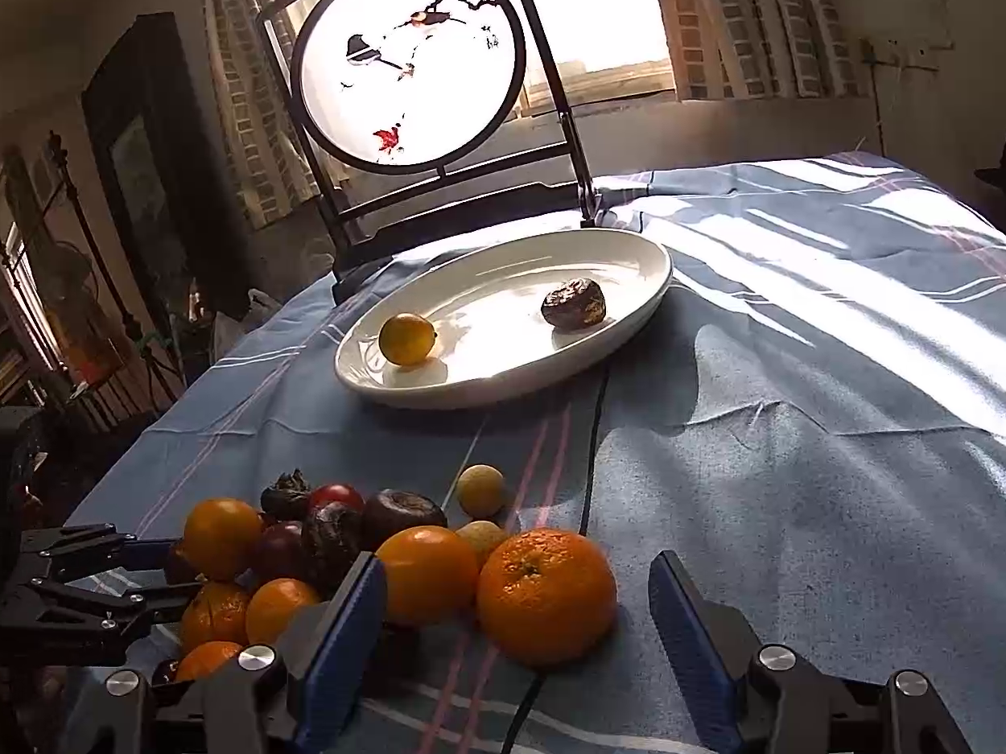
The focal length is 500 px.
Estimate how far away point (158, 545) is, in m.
0.239
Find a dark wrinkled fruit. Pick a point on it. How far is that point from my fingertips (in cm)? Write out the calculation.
Where the fingertips would meet: pixel (524, 570), depth ≈ 12.9 cm
Dark wrinkled fruit: pixel (574, 302), depth ≈ 31.6 cm
Ahead = object depth - fingertip depth = 31.6 - 12.9 = 18.7 cm
Right of the fingertips ≈ 3.4 cm
Down from the fingertips ≈ -12.3 cm
Straight-line distance = √(ahead² + right² + down²) = √(18.7² + 3.4² + (-12.3)²) = 22.6 cm
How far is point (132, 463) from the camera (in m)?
0.415
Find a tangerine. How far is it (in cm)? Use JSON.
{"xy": [543, 595], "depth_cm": 14.0}
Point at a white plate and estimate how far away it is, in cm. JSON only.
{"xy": [486, 393], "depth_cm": 26.4}
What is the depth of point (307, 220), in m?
1.406
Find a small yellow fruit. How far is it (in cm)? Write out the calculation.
Pixel: (405, 339)
Edges: (395, 365), (418, 315)
Apparent span = √((418 - 395)² + (365 - 315)²) = 55 px
Real span ≈ 4.1 cm
Depth = focal length × real span / apparent span = 500 × 4.1 / 55 = 37.3 cm
